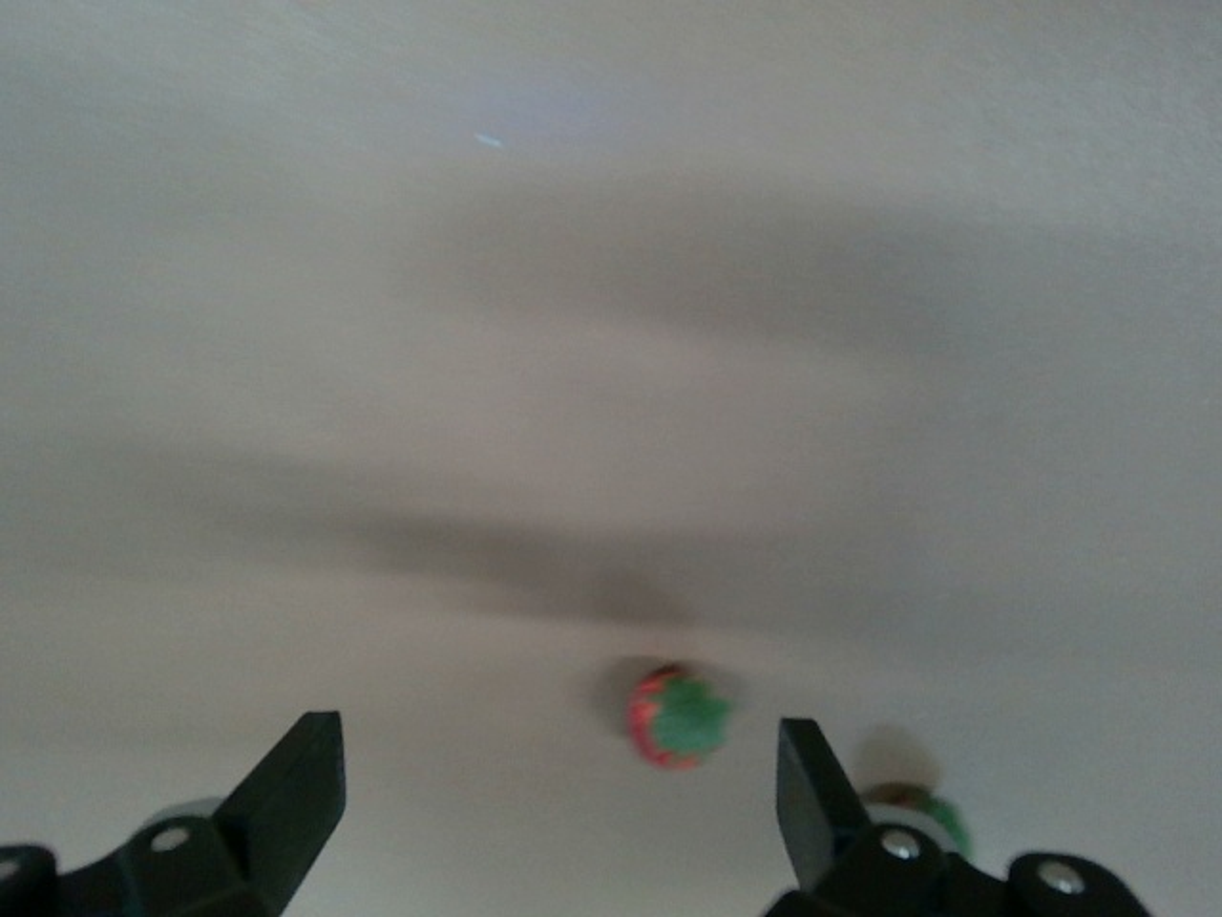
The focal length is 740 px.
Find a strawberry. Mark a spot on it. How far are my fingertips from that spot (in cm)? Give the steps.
Where the fingertips would meet: pixel (567, 730), depth ≈ 16.4 cm
Strawberry: pixel (680, 719), depth ≈ 23.1 cm
Forward = object depth - fingertip depth = 23.1 - 16.4 = 6.7 cm
Right of the fingertips ≈ 3.1 cm
Down from the fingertips ≈ 2.1 cm
Distance = √(forward² + right² + down²) = √(6.7² + 3.1² + 2.1²) = 7.7 cm
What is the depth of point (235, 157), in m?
0.182
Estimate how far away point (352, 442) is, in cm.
21.4
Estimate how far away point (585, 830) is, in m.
0.283
